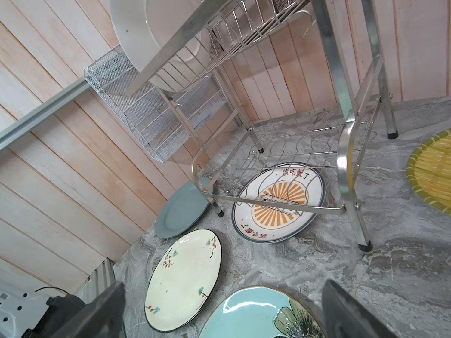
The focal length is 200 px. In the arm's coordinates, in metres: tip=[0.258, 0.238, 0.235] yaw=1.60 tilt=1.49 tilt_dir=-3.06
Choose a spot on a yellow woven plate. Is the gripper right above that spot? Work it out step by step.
Yellow woven plate: at (446, 167)
Where the gripper would land: below the image
Error right in the image ≈ 0.242 m
Error up in the image ≈ 0.202 m
Image right, in the arm's axes = (cos(yaw), sin(yaw)) = (cos(1.60), sin(1.60)) = (-0.029, 1.000)
Image up, in the arm's axes = (-sin(yaw), cos(yaw)) = (-1.000, -0.029)
Move = error right × image right + error up × image up = 0.242 × (-0.029, 1.000) + 0.202 × (-1.000, -0.029) = (-0.209, 0.236) m
New position = tip + move = (0.258, 0.238) + (-0.209, 0.236) = (0.049, 0.474) m
Distance to move = √((-0.209)² + 0.236²) = 0.315 m
Lined up (within 0.02 m)? 0.315 ≥ 0.02, so no
